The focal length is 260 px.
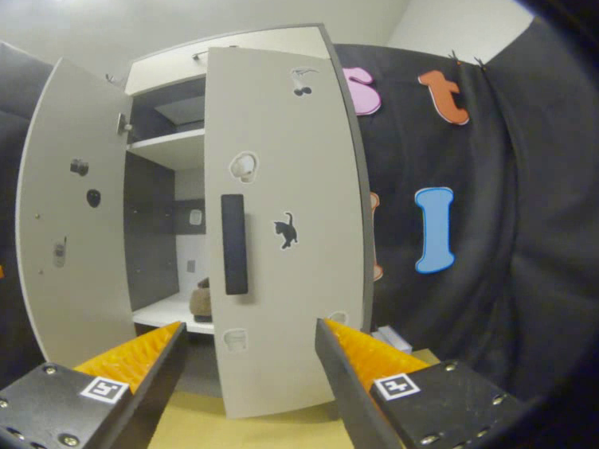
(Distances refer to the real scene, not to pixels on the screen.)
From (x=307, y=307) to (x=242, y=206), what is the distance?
212 millimetres

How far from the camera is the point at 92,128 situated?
0.337m

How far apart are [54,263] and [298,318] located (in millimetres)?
410

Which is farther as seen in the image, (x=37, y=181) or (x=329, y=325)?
(x=37, y=181)

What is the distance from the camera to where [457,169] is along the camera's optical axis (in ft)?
2.501

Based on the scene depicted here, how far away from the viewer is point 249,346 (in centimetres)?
35.1

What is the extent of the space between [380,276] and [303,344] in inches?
19.09

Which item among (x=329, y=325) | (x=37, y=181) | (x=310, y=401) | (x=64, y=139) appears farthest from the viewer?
(x=310, y=401)

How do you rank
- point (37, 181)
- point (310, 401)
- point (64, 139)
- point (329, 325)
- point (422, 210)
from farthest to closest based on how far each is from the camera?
point (422, 210) > point (310, 401) > point (64, 139) > point (37, 181) > point (329, 325)

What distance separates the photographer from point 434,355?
0.817 metres

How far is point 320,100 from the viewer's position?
41.0 cm

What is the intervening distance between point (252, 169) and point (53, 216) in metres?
0.335

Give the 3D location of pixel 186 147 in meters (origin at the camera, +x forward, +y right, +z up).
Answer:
(0.547, -0.266, 0.214)

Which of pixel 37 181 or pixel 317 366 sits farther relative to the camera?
pixel 317 366

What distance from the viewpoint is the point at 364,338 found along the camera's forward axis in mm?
122

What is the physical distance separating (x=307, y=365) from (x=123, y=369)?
389mm

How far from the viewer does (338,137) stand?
0.420 meters

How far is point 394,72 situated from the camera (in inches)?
29.35

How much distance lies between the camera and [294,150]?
1.282 feet

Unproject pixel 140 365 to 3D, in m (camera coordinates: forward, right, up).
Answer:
(0.080, -0.066, -0.073)

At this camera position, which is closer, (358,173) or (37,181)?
(37,181)

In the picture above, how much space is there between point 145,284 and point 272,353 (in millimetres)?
385

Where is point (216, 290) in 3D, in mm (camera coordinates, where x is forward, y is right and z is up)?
(332, -113, -107)
